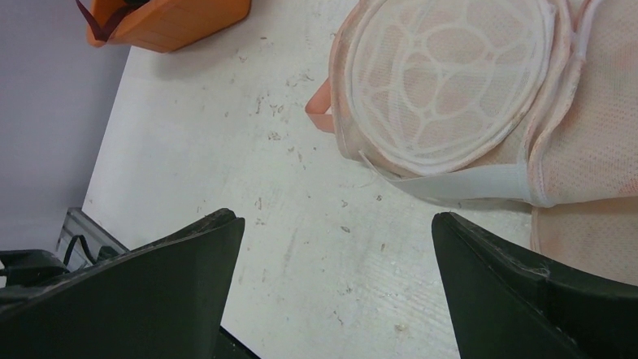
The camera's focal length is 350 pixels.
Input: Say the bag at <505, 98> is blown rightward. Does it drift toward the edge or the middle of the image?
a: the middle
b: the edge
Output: b
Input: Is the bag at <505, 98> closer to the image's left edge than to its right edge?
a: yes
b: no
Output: b
